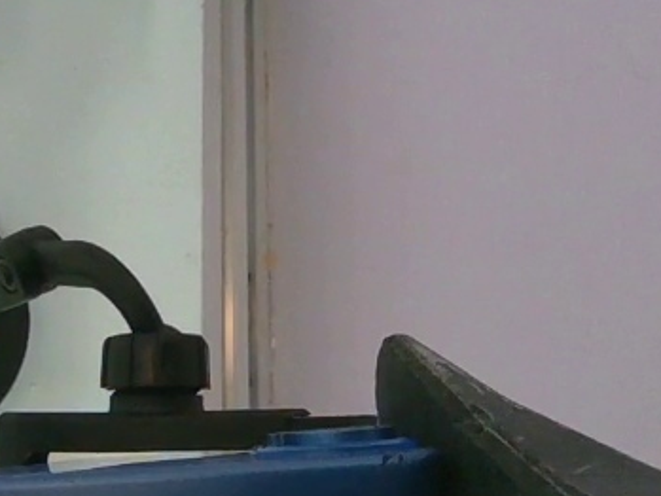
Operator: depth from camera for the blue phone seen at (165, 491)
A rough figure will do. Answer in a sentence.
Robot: Its depth is about 0.10 meters.
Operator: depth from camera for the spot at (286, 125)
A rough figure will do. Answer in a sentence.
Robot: Its depth is about 0.53 meters.
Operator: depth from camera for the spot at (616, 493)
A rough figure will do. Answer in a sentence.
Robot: Its depth is about 0.08 meters.
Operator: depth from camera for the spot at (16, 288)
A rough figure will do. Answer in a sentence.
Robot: Its depth is about 0.22 meters.
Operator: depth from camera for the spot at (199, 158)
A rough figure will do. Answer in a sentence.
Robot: Its depth is about 0.45 meters.
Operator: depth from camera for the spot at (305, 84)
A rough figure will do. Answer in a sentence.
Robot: Its depth is about 0.52 meters.
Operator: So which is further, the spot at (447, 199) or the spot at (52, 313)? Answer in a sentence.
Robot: I'd go with the spot at (447, 199).
